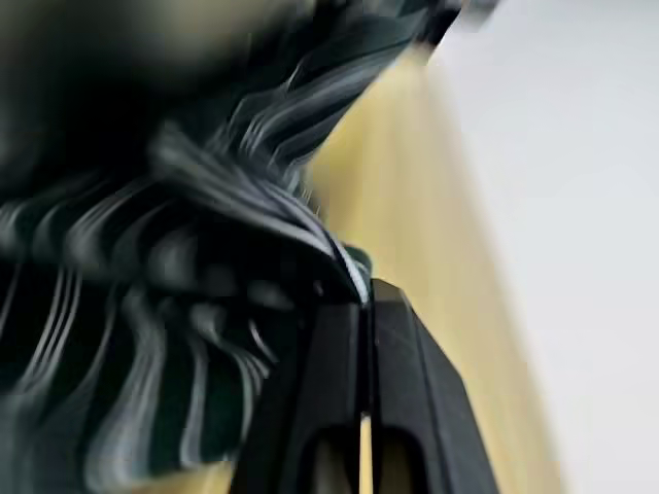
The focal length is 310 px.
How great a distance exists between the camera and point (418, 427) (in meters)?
0.058

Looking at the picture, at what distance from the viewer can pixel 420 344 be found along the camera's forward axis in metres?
0.069

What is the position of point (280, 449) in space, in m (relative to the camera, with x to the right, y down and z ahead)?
(-0.010, 0.034, 0.057)

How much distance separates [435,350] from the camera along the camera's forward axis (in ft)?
0.226

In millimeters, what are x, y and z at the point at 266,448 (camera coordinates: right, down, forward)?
(-13, 34, 58)

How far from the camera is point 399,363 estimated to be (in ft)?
0.220

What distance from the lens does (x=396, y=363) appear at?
67 mm

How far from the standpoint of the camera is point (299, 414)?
0.203ft

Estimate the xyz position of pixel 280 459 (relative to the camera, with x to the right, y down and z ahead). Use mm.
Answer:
(-10, 35, 56)

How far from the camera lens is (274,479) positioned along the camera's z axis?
5.4cm

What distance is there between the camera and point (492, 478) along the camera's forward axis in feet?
0.168

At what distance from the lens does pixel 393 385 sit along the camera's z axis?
0.064 metres
